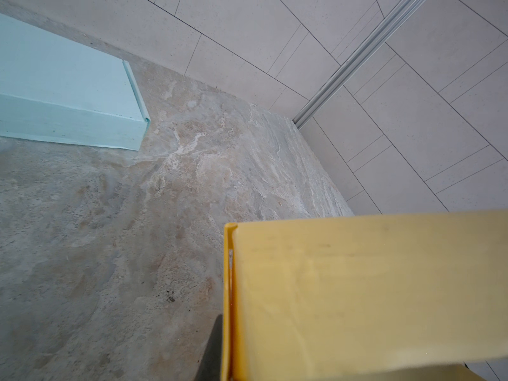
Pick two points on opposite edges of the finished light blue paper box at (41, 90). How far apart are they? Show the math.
True size ≈ 11.2 cm
Edge pixels: (36, 140), (47, 31)
Size in the image = √((47 − 36)² + (140 − 31)²) = 110 px
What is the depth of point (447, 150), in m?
0.529
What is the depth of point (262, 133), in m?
0.525
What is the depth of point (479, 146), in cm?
49.3
